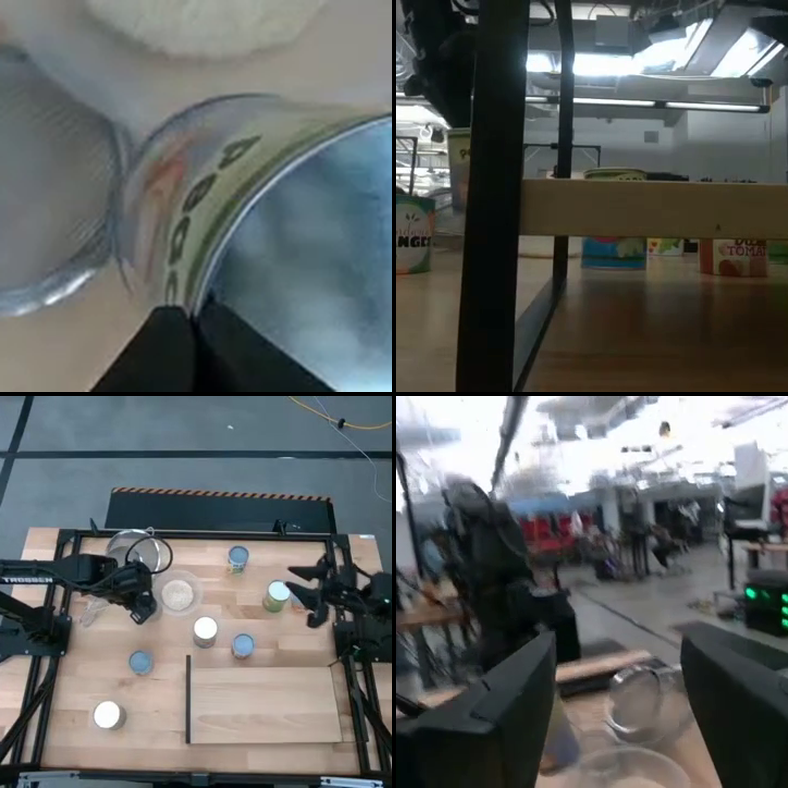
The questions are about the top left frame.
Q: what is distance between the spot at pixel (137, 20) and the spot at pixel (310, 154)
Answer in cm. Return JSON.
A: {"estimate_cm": 15.4}
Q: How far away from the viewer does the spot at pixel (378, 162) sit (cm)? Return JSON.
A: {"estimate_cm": 11.9}
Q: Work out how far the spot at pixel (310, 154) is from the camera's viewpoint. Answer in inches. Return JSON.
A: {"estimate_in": 4.2}
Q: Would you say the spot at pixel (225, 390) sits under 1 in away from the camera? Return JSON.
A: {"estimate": false}
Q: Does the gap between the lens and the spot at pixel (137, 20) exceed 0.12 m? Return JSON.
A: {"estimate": true}
